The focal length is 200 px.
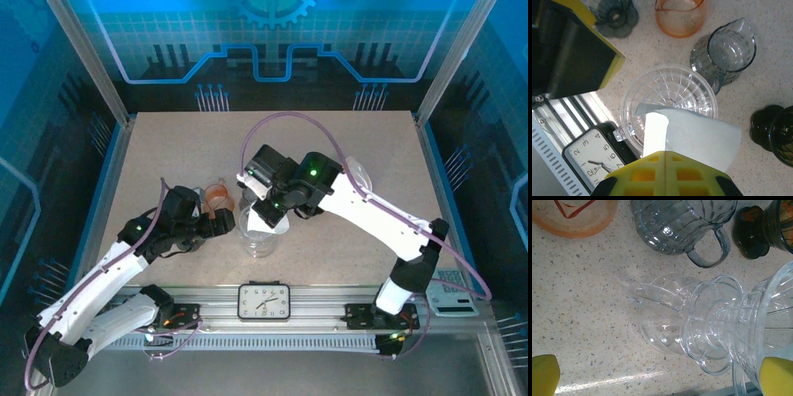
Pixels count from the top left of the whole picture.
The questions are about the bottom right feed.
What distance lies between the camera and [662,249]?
254 millimetres

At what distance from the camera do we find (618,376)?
0.253 metres

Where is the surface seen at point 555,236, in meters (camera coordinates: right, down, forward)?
(-0.115, -0.067, 0.213)

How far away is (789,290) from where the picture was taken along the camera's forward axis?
0.166 m

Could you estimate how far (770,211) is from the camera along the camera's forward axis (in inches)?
11.64

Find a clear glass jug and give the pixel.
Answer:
(663, 323)

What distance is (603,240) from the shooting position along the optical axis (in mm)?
240

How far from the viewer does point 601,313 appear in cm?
24.1

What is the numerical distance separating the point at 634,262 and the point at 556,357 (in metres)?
0.143

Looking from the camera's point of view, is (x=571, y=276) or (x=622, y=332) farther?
(x=622, y=332)

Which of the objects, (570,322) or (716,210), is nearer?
(570,322)

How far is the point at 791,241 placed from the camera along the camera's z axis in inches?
13.48

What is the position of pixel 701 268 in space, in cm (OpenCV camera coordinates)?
(6.0, -4.5, 31.8)

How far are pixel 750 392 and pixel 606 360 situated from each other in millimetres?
278

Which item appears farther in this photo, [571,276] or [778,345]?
[571,276]

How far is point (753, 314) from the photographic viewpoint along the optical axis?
4.84 inches

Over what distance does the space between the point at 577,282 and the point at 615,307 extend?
0.178 ft

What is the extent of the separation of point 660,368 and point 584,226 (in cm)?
20.7
